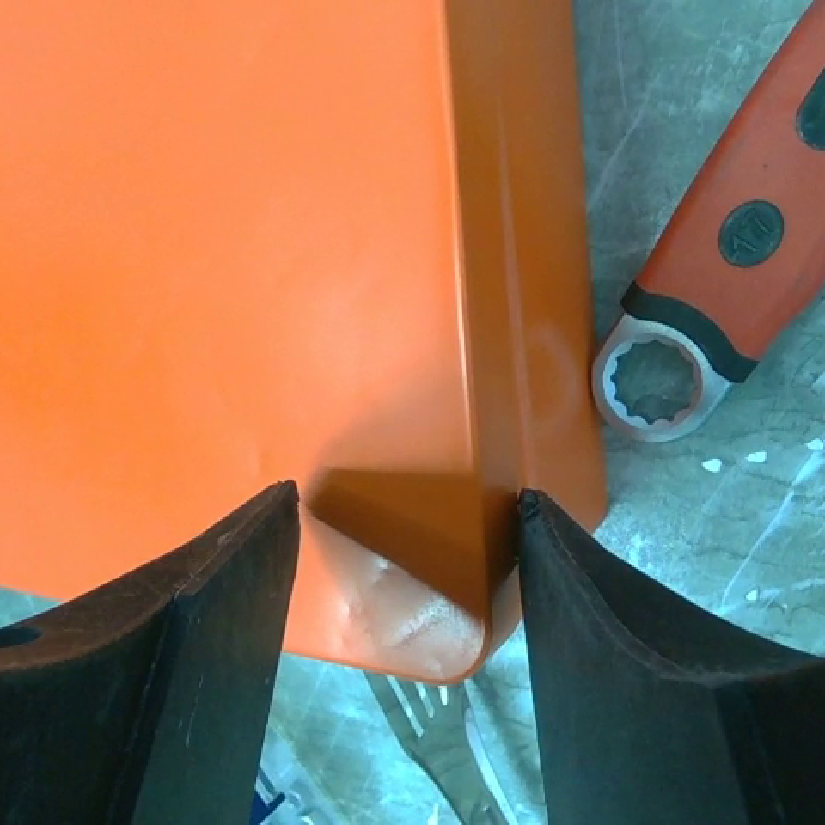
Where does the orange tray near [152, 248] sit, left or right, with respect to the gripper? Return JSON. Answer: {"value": "left"}
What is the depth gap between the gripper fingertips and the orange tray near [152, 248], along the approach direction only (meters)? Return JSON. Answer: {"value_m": 0.055}
